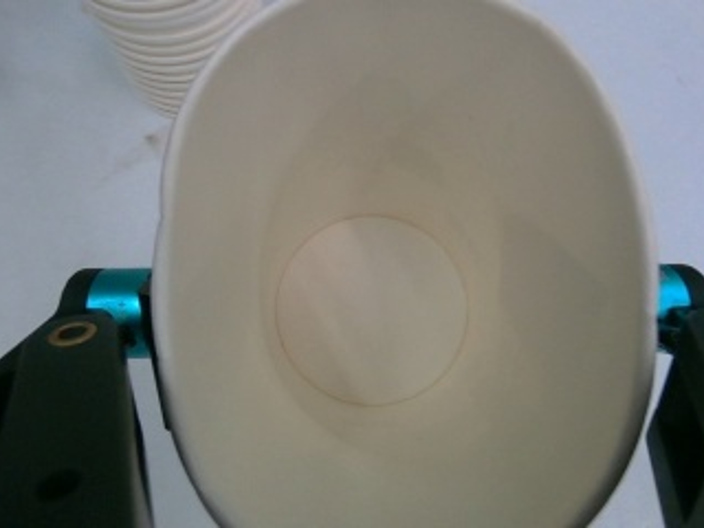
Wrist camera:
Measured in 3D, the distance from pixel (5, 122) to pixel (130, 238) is 9.3 cm.
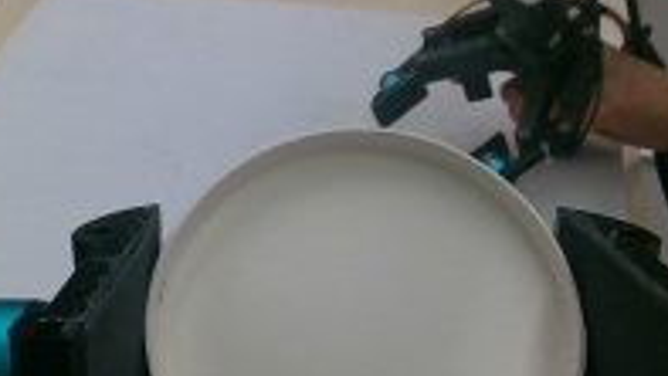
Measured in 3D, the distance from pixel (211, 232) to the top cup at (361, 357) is 2.3 cm.
